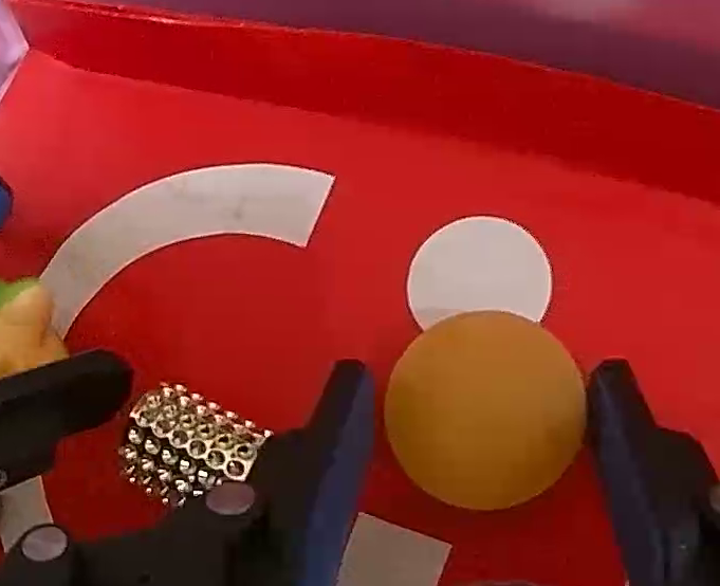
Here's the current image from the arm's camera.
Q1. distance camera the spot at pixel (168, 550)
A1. Maybe 0.075 metres.

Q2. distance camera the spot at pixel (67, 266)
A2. Maybe 0.170 metres.

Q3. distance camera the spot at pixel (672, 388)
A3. Maybe 0.123 metres.

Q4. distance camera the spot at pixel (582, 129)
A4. Maybe 0.133 metres.

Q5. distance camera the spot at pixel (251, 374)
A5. Maybe 0.148 metres.

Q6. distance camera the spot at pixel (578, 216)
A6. Maybe 0.140 metres.

